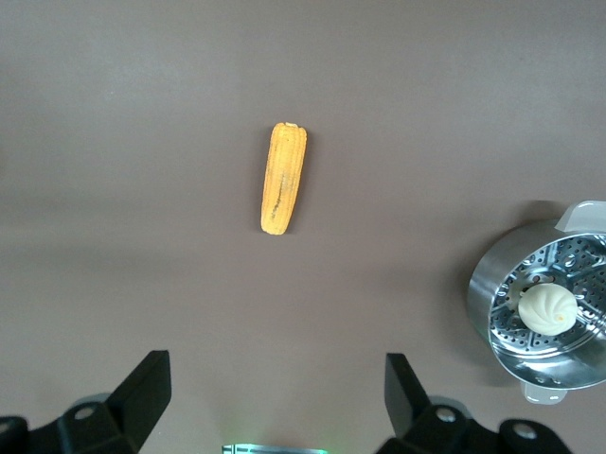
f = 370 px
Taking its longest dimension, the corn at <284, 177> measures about 0.155 m.
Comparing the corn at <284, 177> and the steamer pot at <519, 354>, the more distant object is the steamer pot.
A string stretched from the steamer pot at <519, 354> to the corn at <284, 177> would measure 0.479 m.
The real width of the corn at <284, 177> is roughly 0.049 m.
